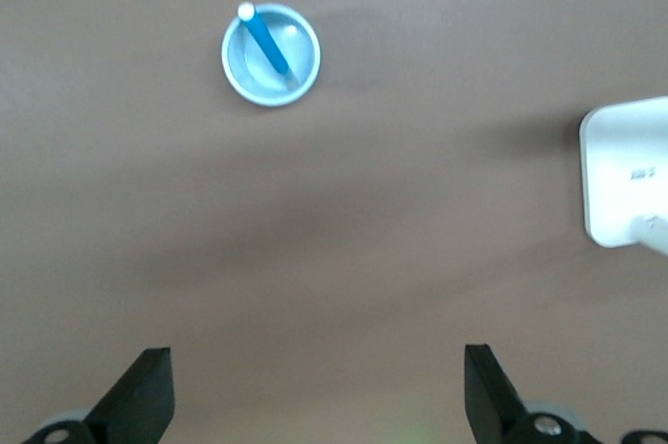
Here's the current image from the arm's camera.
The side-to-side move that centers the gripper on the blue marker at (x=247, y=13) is 8 centimeters to the left.
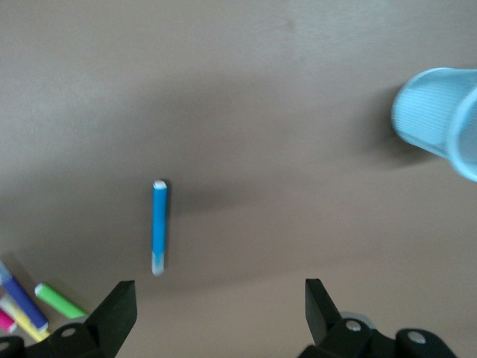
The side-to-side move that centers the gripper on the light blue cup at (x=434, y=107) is 18 centimeters to the right.
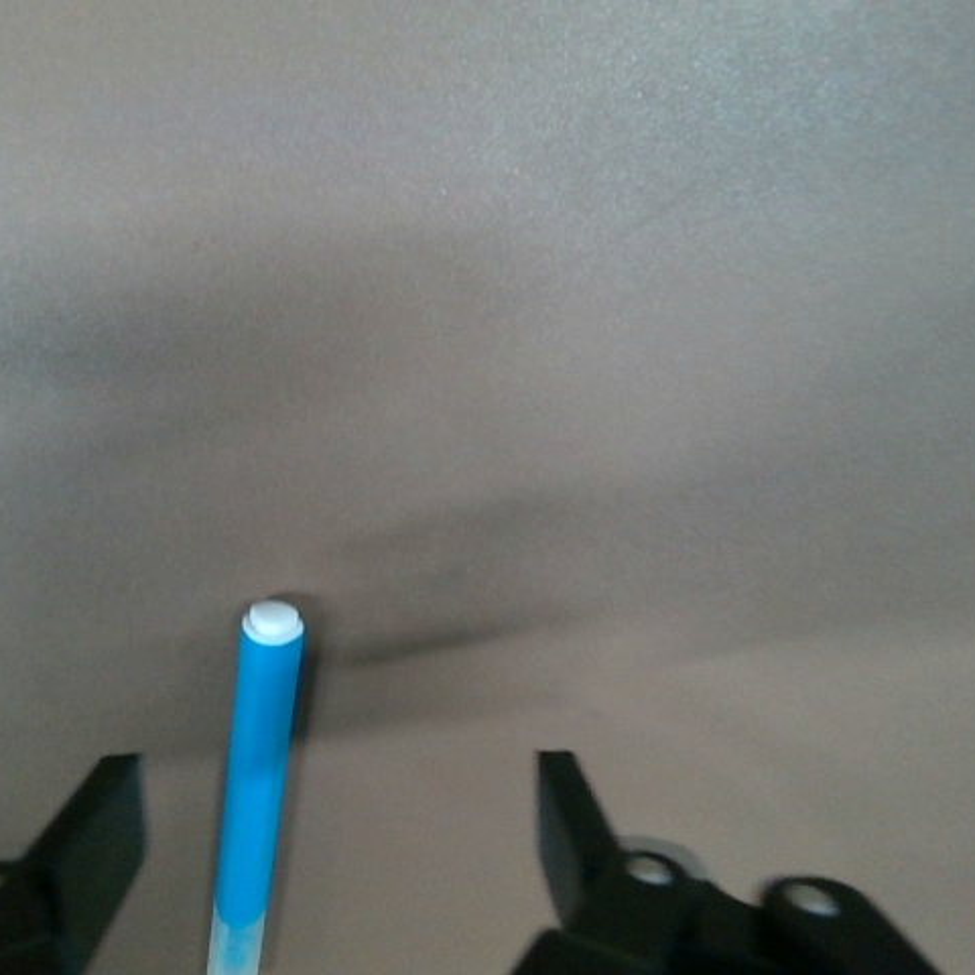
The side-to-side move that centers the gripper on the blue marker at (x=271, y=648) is 2 centimeters to the left.
